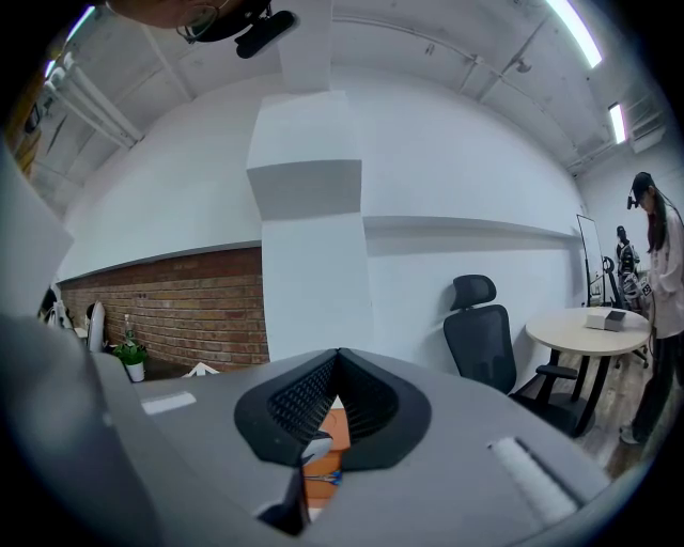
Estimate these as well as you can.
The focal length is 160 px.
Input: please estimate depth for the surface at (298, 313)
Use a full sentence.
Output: Relative to the camera, the surface at (298, 313) sits at a depth of 57.6 centimeters.
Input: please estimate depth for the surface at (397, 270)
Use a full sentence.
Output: Relative to the camera, the surface at (397, 270) sits at a depth of 80.5 centimeters.
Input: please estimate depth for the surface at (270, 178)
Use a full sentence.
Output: Relative to the camera, the surface at (270, 178) sits at a depth of 49.6 centimeters.
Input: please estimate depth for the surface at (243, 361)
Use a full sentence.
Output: Relative to the camera, the surface at (243, 361) sits at a depth of 70.7 centimeters.
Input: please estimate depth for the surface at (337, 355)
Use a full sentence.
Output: Relative to the camera, the surface at (337, 355) sits at a depth of 9.6 centimeters.
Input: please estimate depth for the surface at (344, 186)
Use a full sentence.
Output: Relative to the camera, the surface at (344, 186) sits at a depth of 55.0 centimeters.
